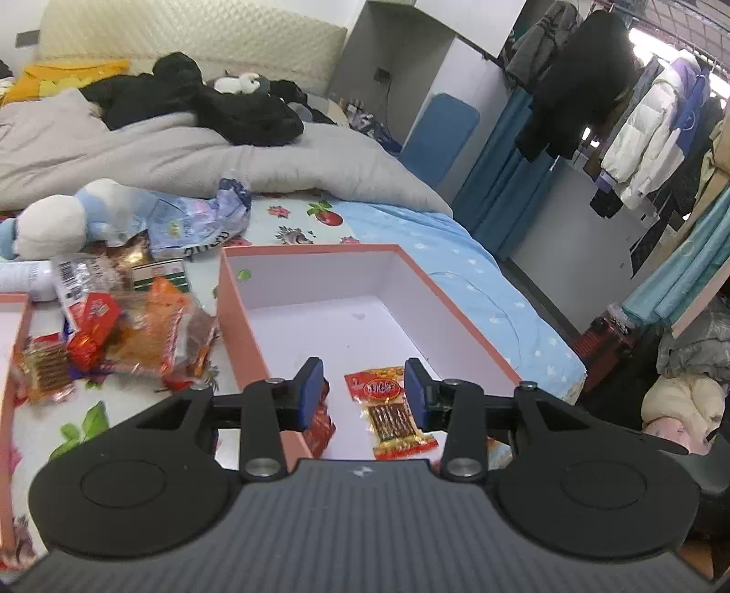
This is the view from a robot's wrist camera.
Give an estimate of the distance between the grey duvet @ (160, 155) and the surface at (308, 114). No need to be exact.
34 inches.
Give an estimate of the distance between the surface at (290, 403) and the surface at (501, 164). No need to be exact.
101 inches.
Give an estimate of the distance between the surface at (383, 215) and the surface at (164, 373). No need to be exact.
29 inches.
Give an estimate of the distance between the surface at (173, 117) and the surface at (161, 352). No need to be exact.
27 inches.
What's the range from the camera to the surface at (164, 373)? No need to be exact.
12 inches.
Which sits in front relative to the camera, the surface at (290, 403) or the grey duvet @ (160, 155)?
The surface at (290, 403).
